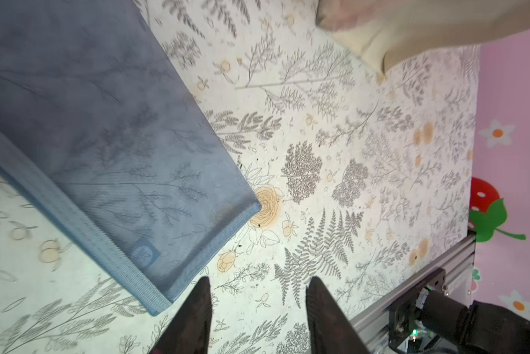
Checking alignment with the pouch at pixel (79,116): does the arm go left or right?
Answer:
Left.
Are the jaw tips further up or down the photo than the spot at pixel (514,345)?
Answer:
Up.
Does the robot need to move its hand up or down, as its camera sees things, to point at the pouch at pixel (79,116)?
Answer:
Up.
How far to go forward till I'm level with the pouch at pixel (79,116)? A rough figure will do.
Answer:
8 centimetres.
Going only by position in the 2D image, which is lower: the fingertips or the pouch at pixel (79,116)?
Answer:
The fingertips.
